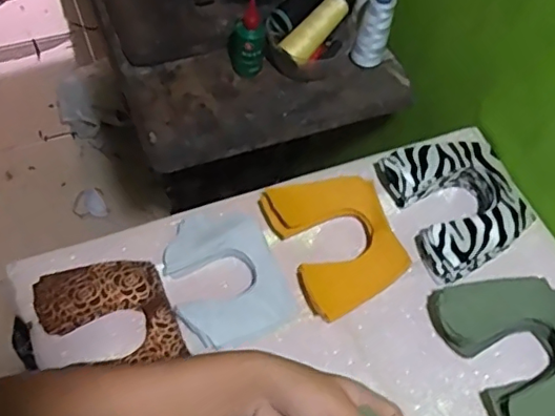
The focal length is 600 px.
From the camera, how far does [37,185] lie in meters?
1.63

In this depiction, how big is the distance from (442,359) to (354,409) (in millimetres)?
262

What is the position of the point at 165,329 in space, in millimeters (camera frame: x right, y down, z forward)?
(-116, 126, 615)

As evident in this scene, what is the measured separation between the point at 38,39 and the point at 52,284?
1508mm

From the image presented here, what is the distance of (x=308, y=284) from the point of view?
2.194 feet

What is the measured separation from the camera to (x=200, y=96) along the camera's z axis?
0.82 metres

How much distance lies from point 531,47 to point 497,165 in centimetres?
14.1

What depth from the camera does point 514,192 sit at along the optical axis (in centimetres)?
70.9

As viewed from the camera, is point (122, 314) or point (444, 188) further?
point (444, 188)

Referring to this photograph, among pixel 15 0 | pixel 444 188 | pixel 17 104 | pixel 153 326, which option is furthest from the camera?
pixel 15 0

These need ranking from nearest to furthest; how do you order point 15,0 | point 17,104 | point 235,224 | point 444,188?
point 235,224
point 444,188
point 17,104
point 15,0

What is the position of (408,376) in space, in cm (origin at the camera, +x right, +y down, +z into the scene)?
(13.7, 17.7, 63.5)

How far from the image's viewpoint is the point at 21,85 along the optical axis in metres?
1.87

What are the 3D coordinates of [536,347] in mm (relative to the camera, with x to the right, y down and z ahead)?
(279, 150, 658)

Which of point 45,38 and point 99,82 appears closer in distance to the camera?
point 99,82

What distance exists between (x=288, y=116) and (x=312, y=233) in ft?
0.65

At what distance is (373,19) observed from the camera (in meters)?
0.81

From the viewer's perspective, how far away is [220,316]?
2.124 ft

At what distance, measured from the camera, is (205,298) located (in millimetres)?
653

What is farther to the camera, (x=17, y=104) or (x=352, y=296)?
(x=17, y=104)

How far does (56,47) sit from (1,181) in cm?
56.1

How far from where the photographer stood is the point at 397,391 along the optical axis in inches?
24.71

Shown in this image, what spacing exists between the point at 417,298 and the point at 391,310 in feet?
0.12
